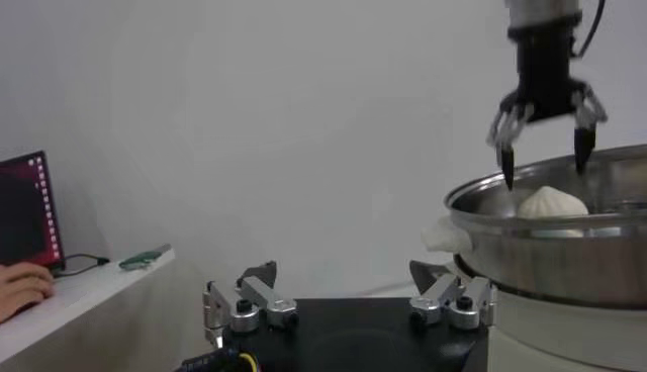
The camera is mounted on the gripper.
[request] What distance separates the steamer at (566, 253) from the camera, in centimetres? Just the number.
[reply] 26.1
[request] distance from camera to pixel (257, 79), in centimetres? Just the number.
[reply] 68.0
[request] Camera-to-pixel (515, 179) range, in centimetres? Just the number.
[reply] 46.7
